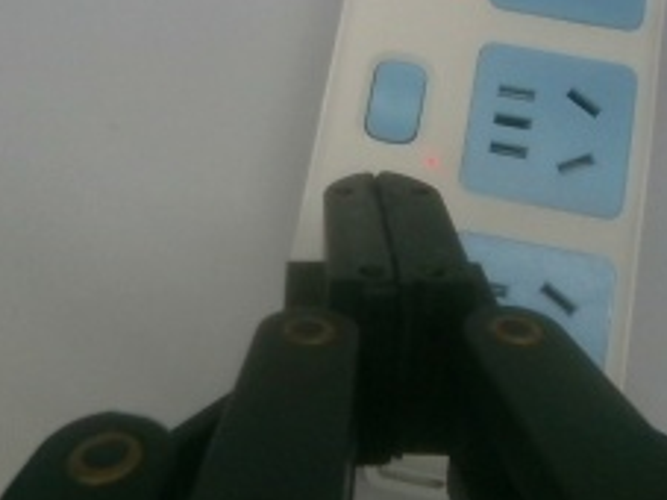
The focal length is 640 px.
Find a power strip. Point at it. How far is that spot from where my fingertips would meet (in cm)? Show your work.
Where the fingertips would meet: pixel (369, 219), depth ≈ 11.2 cm
Power strip: pixel (562, 107), depth ≈ 13.9 cm
Forward = object depth - fingertip depth = 13.9 - 11.2 = 2.7 cm
Right of the fingertips ≈ 4.4 cm
Down from the fingertips ≈ -2.3 cm
Distance = sqrt(forward^2 + right^2 + down^2) = sqrt(2.7^2 + 4.4^2 + (-2.3)^2) = 5.7 cm
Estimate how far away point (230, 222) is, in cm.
16.6
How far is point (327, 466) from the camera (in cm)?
5.3
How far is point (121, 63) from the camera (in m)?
0.176
